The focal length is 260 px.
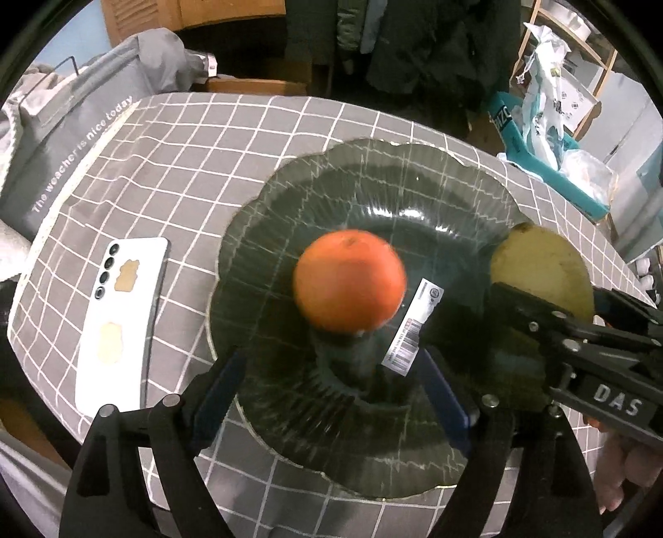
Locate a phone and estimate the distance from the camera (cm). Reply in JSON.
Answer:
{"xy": [120, 323], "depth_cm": 14.5}

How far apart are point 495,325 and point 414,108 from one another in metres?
0.72

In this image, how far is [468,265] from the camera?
0.19 meters

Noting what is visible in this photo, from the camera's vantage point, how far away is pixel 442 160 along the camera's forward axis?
7.20 inches

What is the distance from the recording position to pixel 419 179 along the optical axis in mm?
198

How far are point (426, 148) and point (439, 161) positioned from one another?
16mm

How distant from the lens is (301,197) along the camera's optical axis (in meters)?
0.18

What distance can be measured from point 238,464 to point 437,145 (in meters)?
0.33

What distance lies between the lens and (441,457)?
0.13m

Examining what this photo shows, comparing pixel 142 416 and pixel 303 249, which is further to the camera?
pixel 303 249

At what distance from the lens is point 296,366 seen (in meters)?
0.16

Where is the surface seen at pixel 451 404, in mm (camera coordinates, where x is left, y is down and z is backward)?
(-41, 42, -71)

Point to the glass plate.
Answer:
[290,198]

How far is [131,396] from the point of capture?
12.4 cm

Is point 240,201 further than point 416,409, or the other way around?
point 240,201

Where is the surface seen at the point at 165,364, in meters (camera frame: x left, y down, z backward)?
(0.119, 0.062, -0.149)

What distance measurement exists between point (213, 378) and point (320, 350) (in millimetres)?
92

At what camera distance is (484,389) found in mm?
153

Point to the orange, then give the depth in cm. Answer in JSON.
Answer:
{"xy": [350, 281], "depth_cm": 12.6}

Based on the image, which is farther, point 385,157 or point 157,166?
point 157,166
